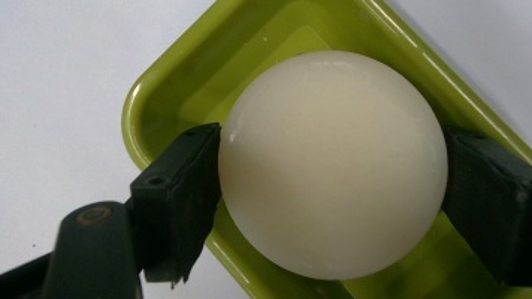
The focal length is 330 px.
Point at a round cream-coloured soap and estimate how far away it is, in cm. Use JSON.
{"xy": [333, 156], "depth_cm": 7.0}
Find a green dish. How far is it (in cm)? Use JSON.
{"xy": [301, 6], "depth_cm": 11.9}
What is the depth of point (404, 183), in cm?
6.9
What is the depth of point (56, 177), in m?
0.15
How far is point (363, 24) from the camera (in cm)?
10.1
